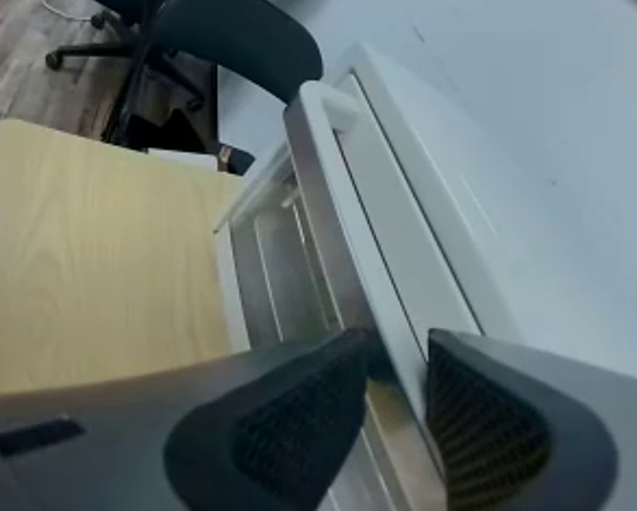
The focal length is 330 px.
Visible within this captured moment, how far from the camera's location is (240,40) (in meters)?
0.657

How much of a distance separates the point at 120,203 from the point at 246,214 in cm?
13.9

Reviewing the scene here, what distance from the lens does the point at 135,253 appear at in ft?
1.063

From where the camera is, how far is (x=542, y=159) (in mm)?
413

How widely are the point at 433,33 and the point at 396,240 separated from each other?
2.124 ft

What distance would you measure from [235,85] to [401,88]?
134.2cm

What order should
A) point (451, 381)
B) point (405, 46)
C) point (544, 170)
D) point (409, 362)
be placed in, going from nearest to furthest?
point (451, 381)
point (409, 362)
point (544, 170)
point (405, 46)

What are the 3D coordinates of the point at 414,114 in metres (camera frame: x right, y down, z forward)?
(0.054, -0.081, 0.172)

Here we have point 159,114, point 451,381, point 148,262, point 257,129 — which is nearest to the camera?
point 451,381

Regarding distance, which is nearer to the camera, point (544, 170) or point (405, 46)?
point (544, 170)

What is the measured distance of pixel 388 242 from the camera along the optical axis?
163mm

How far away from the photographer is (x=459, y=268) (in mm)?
142

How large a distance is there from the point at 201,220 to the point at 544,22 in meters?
0.634

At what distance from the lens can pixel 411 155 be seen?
0.162m

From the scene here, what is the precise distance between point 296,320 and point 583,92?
0.515 meters

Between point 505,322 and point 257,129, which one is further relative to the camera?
point 257,129

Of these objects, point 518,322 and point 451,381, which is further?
point 518,322

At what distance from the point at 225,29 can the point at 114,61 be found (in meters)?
0.910

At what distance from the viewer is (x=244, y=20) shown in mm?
629

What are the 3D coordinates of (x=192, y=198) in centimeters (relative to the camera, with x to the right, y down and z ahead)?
(-15.2, -6.2, 39.1)

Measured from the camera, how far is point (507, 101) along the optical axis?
452mm

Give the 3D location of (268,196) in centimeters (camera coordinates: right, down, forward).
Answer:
(-4.6, -5.1, 29.8)

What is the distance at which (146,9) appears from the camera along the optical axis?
2.622 feet
